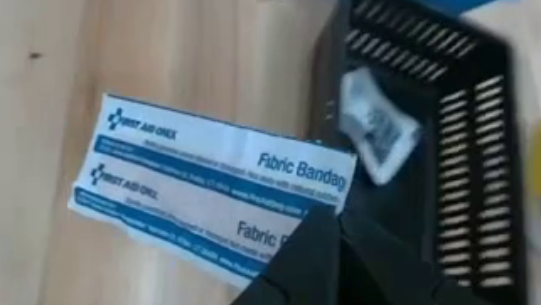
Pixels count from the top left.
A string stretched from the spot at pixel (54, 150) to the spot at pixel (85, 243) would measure 40 millimetres.
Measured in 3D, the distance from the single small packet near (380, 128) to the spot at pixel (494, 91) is 66 millimetres.
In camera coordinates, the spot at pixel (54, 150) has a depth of 227 millimetres.
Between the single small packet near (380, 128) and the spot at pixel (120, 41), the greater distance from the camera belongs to the single small packet near (380, 128).
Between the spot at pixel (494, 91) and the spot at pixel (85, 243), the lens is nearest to the spot at pixel (85, 243).
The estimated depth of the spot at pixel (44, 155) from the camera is 224 millimetres.
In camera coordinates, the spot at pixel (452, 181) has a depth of 299 millimetres.
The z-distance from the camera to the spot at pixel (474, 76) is 307 millimetres.
